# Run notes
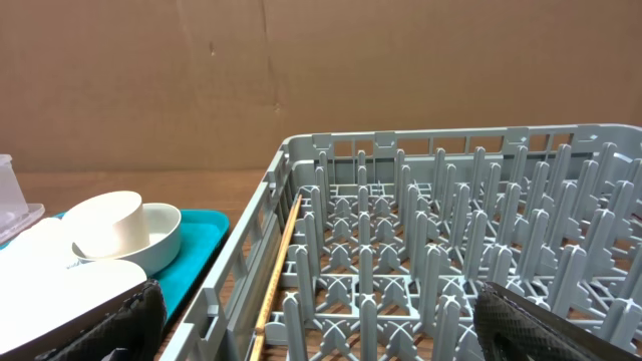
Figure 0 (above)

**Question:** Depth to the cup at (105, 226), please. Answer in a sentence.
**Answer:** The depth of the cup at (105, 226) is 32.8 cm.

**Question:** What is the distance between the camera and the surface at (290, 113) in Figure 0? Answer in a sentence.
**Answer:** The surface at (290, 113) in Figure 0 appears at a camera distance of 59.9 cm.

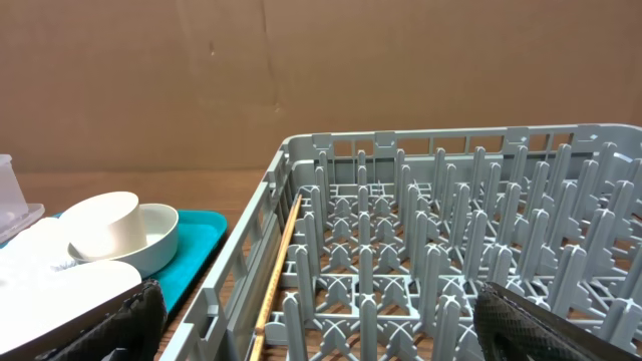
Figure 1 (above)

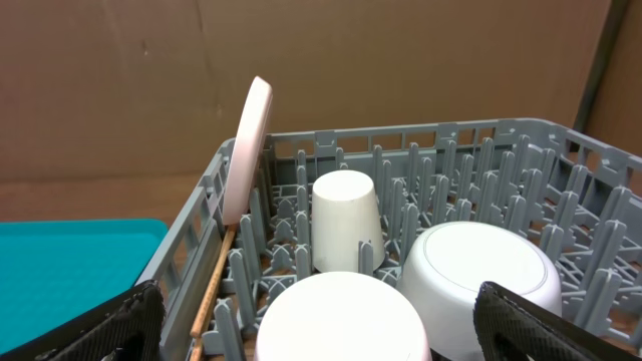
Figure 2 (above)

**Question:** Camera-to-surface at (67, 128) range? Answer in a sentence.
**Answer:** The distance between the camera and the surface at (67, 128) comes out to 59.2 cm.

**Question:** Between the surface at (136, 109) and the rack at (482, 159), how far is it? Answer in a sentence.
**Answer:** The 3D distance between the rack at (482, 159) and the surface at (136, 109) comes to 57.8 cm.

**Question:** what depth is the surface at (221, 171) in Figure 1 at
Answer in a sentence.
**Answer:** The camera sees the surface at (221, 171) in Figure 1 at a depth of 65.8 cm.

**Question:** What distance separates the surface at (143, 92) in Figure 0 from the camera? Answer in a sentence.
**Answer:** The z-distance from the camera to the surface at (143, 92) in Figure 0 is 61.2 cm.

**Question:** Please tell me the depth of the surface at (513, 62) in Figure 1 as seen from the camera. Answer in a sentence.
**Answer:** The camera is separated from the surface at (513, 62) in Figure 1 by 52.7 cm.

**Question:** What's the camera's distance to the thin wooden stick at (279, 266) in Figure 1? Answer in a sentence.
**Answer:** The z-distance from the camera to the thin wooden stick at (279, 266) in Figure 1 is 33.8 cm.

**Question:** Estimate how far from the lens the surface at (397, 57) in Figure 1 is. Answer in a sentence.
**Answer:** The surface at (397, 57) in Figure 1 sits 54.1 cm from the camera.

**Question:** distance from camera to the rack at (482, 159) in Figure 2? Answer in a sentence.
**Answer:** Looking through the camera, the rack at (482, 159) in Figure 2 is about 46.3 cm away.

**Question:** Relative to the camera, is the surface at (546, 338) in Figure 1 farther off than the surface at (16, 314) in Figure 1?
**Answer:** No.

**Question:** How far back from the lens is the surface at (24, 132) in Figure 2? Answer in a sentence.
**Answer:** The surface at (24, 132) in Figure 2 appears at a camera distance of 59.4 cm.

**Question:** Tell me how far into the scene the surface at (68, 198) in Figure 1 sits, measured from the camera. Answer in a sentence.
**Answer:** The image puts the surface at (68, 198) in Figure 1 at a depth of 59.6 cm.

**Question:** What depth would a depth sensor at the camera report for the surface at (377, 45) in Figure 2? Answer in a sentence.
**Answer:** In camera coordinates, the surface at (377, 45) in Figure 2 has a depth of 53.8 cm.

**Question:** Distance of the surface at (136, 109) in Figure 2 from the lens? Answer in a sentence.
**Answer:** The estimated depth of the surface at (136, 109) in Figure 2 from the camera is 57.8 cm.

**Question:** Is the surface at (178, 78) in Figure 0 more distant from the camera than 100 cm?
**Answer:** No.

